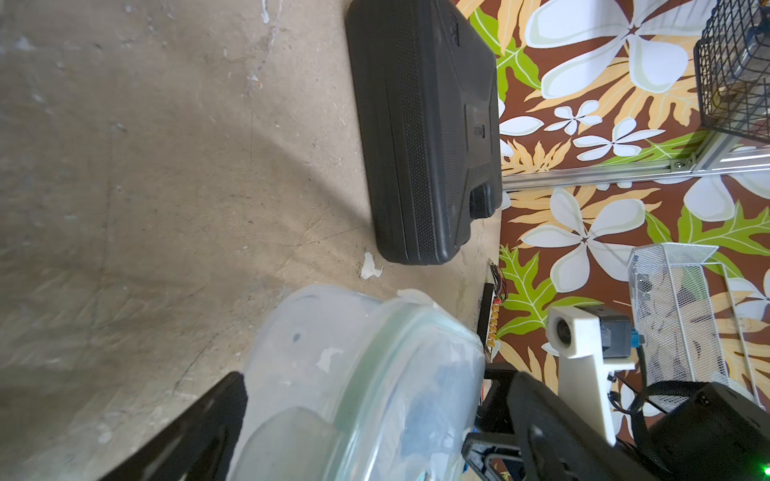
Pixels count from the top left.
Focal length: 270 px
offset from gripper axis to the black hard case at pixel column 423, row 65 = Right by 1.0 inches, up by 4.0 inches.
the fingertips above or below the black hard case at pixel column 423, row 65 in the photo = Below.
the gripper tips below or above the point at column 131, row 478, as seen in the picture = Above.
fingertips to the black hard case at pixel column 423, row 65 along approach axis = 5.5 inches.
